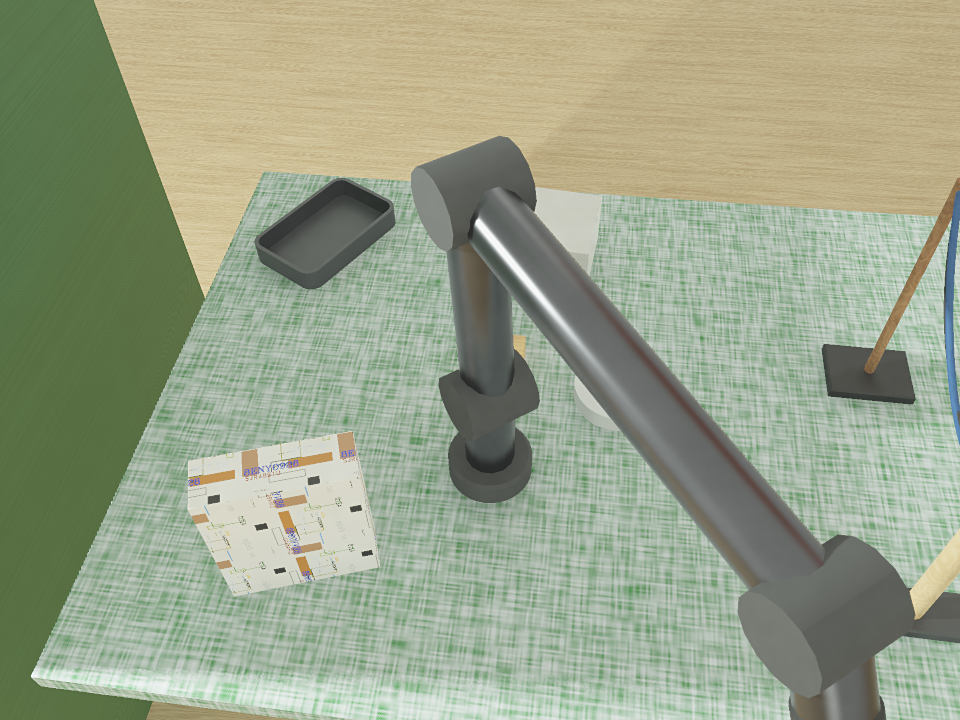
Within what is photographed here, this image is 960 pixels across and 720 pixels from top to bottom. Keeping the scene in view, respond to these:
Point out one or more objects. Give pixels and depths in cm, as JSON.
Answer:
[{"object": "box", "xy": [284, 513], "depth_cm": 84.4}]

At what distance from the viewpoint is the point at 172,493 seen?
3.382 feet

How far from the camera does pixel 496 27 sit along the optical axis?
3.125 m

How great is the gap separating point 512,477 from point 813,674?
0.485 metres

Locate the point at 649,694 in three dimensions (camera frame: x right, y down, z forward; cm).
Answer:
(16.8, 33.1, 87.0)

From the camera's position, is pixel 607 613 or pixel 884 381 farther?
pixel 884 381

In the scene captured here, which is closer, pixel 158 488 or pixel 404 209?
pixel 158 488

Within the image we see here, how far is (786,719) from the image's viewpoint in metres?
0.852

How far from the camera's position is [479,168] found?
0.714 meters

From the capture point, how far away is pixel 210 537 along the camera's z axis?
0.849 m

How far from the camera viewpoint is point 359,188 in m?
1.337

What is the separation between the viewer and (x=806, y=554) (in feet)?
1.876

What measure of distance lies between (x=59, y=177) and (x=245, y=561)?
634 millimetres

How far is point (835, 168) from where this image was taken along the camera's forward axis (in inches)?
101.44

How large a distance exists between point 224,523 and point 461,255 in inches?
13.47

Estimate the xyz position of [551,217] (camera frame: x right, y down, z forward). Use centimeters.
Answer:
(9.8, -19.5, 120.6)

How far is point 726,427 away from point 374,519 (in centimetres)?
43.9

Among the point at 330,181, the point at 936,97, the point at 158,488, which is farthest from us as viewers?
the point at 936,97
